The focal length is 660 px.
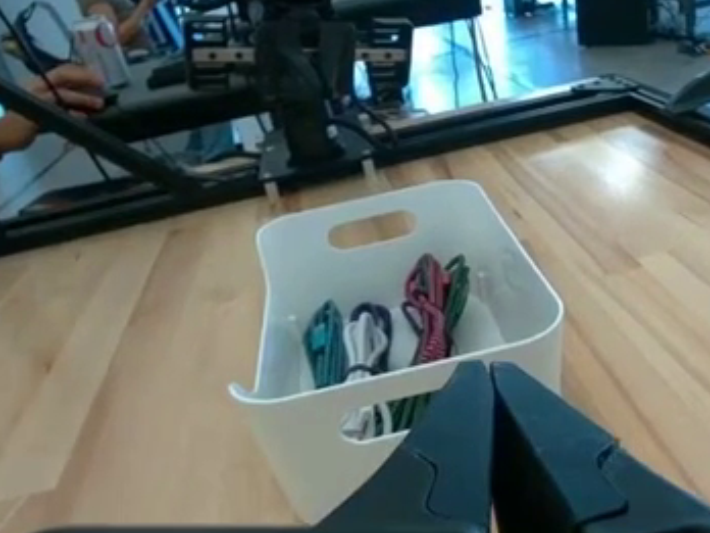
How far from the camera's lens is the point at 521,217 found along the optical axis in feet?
1.755

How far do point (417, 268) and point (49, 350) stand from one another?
0.951 feet

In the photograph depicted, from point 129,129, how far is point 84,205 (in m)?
0.349

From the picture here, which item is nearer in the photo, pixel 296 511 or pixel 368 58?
pixel 296 511

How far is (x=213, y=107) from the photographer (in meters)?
1.084

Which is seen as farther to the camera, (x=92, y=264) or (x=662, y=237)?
(x=92, y=264)

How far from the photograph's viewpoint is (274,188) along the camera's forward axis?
70.8 cm

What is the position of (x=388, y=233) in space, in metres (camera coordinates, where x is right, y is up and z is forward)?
(0.030, 0.028, 0.564)

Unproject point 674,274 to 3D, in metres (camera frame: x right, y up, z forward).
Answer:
(0.208, -0.005, 0.406)

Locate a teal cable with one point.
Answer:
[323, 335]

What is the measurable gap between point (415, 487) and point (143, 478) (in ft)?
1.064

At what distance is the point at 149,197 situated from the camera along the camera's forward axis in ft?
2.448

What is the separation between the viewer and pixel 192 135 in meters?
1.127

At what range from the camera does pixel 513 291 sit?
0.350m

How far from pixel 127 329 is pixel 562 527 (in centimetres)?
48.9

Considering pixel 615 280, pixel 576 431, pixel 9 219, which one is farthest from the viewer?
pixel 9 219

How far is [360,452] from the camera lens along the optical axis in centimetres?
25.9

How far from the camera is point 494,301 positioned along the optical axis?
39.2 cm
